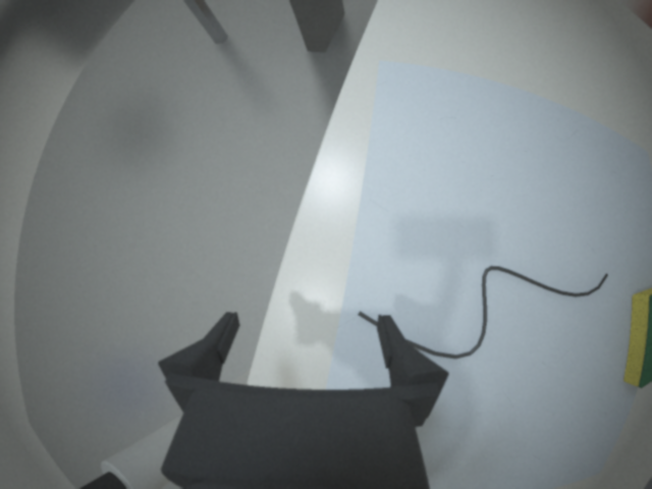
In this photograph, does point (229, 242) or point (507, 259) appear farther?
point (229, 242)

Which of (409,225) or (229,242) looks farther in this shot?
(229,242)

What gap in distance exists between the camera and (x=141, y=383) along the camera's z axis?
1232mm

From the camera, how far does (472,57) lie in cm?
19.4

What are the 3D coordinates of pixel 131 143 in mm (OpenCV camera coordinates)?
(-1398, -730, 1463)

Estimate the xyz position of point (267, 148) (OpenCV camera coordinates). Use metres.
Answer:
(-0.289, -0.476, 1.235)

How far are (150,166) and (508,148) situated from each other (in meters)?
1.800

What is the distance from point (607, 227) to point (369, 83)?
271 mm

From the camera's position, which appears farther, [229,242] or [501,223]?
[229,242]

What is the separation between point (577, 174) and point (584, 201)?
26 millimetres

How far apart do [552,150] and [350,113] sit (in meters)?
0.192

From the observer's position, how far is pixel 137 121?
1.487 m

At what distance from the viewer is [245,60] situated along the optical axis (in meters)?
1.357

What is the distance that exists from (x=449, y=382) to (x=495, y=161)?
0.589ft

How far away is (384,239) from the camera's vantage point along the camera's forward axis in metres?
0.190

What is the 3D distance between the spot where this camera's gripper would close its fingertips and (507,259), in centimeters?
15.7

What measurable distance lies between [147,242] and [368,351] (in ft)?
5.135

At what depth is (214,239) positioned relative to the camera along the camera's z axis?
1.228 metres

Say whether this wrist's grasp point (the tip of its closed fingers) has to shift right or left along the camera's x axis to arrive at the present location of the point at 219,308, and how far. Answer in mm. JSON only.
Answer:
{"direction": "left", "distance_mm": 501}

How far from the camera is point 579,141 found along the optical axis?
165 mm

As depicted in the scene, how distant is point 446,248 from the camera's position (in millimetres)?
182

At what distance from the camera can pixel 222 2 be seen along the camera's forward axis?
154.7 centimetres

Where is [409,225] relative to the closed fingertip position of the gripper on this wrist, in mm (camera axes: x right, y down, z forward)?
(71, -54, 55)

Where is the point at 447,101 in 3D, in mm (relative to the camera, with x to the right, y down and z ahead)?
(107, -126, 193)

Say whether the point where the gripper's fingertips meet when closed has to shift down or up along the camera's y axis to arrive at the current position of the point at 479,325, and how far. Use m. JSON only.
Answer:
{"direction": "down", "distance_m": 0.021}
